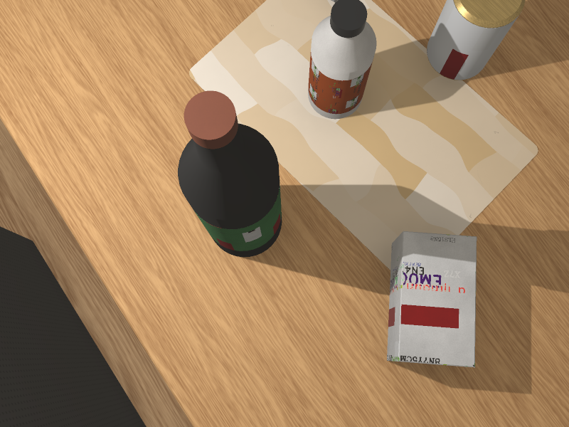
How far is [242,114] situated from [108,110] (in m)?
0.144

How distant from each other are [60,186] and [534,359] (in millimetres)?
511

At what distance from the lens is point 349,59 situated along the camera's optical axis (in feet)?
1.849

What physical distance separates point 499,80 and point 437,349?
1.011 feet

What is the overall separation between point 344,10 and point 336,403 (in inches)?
14.36

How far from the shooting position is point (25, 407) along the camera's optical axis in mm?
940

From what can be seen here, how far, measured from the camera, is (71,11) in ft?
2.357

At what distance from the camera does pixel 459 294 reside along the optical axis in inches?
22.76

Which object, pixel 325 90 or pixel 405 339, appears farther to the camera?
pixel 325 90

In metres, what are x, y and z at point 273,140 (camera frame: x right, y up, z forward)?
(-0.012, 0.077, 0.683)

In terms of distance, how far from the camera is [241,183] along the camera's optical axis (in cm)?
44.6

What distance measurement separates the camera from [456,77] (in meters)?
0.685

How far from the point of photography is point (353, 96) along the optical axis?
25.06 inches

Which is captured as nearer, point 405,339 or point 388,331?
point 405,339

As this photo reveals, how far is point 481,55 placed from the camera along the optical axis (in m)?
0.635

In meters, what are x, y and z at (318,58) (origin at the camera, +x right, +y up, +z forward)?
(0.030, 0.139, 0.576)

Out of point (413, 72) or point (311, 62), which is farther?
point (413, 72)
